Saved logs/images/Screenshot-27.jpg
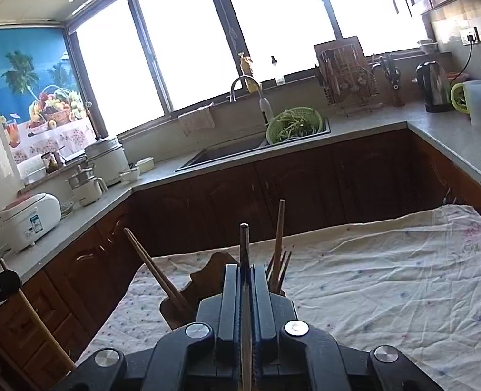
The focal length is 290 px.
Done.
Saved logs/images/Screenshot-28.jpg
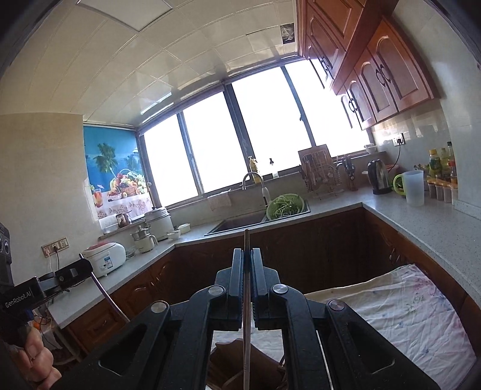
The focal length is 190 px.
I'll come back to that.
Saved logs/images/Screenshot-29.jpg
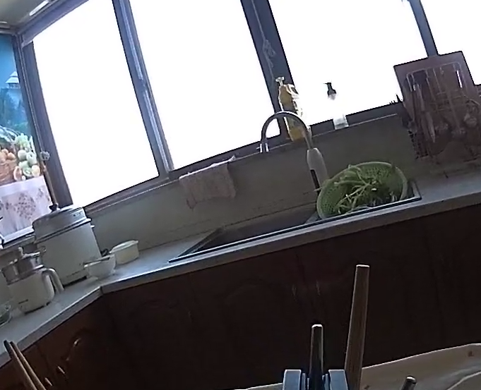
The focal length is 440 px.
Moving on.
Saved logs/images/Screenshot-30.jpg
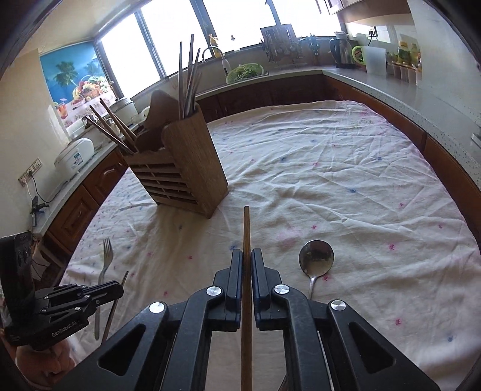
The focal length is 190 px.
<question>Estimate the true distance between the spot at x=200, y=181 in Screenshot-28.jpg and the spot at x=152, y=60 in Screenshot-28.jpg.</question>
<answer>roughly 1.46 m</answer>
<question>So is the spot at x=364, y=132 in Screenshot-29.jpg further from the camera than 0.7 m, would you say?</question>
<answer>Yes.</answer>
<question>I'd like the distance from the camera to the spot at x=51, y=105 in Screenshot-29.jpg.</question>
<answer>The camera is 2.36 m from the spot at x=51, y=105 in Screenshot-29.jpg.</answer>
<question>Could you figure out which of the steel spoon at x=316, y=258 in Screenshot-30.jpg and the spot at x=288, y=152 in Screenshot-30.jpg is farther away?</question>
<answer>The spot at x=288, y=152 in Screenshot-30.jpg is the farther one.</answer>
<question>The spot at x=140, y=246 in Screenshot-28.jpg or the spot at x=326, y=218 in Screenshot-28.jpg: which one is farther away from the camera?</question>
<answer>That's the spot at x=140, y=246 in Screenshot-28.jpg.</answer>
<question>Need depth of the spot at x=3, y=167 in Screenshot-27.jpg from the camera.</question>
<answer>The depth is 1.30 m.</answer>
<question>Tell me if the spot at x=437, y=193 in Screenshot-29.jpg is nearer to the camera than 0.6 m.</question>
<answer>No.</answer>
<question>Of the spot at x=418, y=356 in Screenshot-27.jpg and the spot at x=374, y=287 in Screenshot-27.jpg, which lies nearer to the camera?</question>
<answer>The nearer one is the spot at x=418, y=356 in Screenshot-27.jpg.</answer>
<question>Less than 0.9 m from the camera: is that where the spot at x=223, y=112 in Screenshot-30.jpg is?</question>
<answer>No.</answer>
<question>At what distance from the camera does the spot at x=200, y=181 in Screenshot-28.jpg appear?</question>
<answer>Approximately 2.14 m.</answer>
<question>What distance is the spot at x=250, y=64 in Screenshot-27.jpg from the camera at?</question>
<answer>I'd say 1.73 m.</answer>
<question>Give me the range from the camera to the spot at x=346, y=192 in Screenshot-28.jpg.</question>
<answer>It's roughly 1.37 m from the lens.</answer>
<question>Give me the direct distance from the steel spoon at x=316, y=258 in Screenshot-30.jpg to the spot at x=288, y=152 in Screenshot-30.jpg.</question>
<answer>I'd say 0.22 m.</answer>
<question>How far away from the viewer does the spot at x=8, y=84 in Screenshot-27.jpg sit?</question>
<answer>Roughly 1.43 m.</answer>
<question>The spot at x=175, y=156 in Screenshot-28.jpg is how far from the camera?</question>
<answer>Depth: 2.14 m.</answer>
